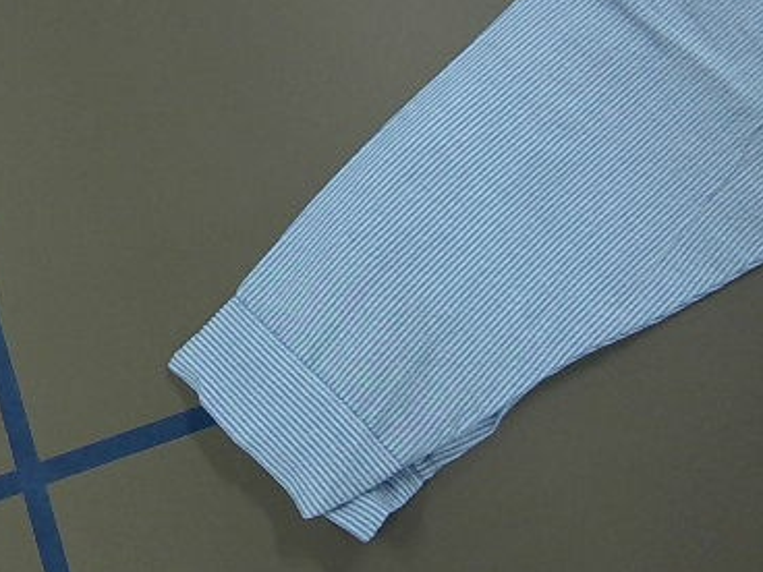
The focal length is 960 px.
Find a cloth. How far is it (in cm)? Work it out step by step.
Position in the image: (710, 79)
Endpoints: (517, 0), (736, 274)
Size in pixels = √((736 − 517)² + (274 − 0)²) = 351 px
Actual size ≈ 16.5 cm
Distance = focal length × actual size ÷ size in pixels = 960 × 16.5 ÷ 351 = 45.1 cm
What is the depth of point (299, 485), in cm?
41.2
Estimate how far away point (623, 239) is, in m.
0.45
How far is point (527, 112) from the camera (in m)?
0.46
